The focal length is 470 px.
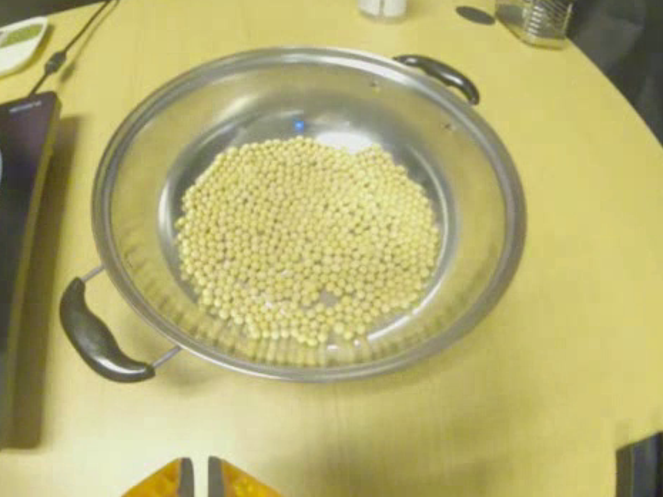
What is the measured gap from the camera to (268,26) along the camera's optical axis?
0.495 metres

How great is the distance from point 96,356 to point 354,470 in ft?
0.573

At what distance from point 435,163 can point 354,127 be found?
7.9cm

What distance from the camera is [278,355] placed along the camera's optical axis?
0.900 feet

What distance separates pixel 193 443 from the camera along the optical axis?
0.832 ft

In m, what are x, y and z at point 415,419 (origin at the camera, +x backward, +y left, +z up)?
(-0.275, -0.061, -0.121)

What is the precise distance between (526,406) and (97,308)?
321 mm

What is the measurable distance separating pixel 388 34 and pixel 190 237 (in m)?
0.379

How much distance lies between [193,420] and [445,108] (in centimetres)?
31.2

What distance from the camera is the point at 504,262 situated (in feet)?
0.882

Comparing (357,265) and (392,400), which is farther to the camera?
(357,265)

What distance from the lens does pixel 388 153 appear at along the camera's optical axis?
37.6cm

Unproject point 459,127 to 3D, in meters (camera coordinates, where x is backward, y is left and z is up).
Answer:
(-0.333, -0.104, 0.104)

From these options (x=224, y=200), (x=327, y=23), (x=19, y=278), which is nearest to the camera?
(x=19, y=278)

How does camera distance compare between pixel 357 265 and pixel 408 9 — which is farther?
pixel 408 9

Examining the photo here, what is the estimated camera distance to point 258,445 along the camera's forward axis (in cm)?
25.8

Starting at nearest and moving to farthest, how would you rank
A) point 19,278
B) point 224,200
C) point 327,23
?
point 19,278 → point 224,200 → point 327,23

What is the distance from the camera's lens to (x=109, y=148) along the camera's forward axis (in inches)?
11.00

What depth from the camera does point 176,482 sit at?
0.357 feet

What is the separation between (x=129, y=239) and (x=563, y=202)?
14.42 inches

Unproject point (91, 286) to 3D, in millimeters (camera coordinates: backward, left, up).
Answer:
(-305, 177, -32)

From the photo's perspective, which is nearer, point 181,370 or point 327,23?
point 181,370

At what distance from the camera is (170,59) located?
455 millimetres
